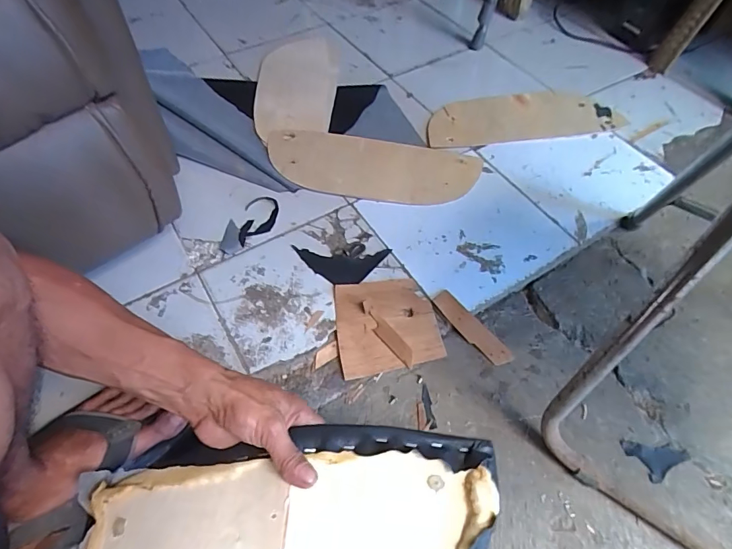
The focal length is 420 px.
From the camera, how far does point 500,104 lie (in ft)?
3.12

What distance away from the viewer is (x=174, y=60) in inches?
39.59

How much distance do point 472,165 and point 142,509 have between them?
76.0cm

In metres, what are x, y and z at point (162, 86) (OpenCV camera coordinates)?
(-0.454, -0.418, 0.929)

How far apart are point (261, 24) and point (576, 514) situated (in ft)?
3.93

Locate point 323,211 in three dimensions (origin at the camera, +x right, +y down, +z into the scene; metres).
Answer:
(-0.079, -0.115, 0.767)

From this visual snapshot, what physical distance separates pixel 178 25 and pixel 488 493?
119.6 centimetres

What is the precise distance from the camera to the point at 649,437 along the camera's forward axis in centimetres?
57.2

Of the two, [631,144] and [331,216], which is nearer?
[331,216]

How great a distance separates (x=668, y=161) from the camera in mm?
871

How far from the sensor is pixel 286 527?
1.134 feet

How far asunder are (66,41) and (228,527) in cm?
48.7

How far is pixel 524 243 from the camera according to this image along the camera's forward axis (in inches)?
28.97

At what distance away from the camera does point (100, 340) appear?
0.37 meters

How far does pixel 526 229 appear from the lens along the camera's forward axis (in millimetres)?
753

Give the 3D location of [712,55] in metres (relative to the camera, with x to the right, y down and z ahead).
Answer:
(0.910, -0.575, 1.118)

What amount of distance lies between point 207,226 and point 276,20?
657 millimetres

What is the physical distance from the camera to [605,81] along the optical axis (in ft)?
3.46

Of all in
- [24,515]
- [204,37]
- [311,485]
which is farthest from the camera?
[204,37]

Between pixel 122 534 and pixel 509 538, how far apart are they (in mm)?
424

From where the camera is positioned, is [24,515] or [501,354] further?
[501,354]

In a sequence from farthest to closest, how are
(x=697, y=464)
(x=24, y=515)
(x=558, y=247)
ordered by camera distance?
1. (x=558, y=247)
2. (x=697, y=464)
3. (x=24, y=515)

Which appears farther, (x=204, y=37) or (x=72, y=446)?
(x=204, y=37)
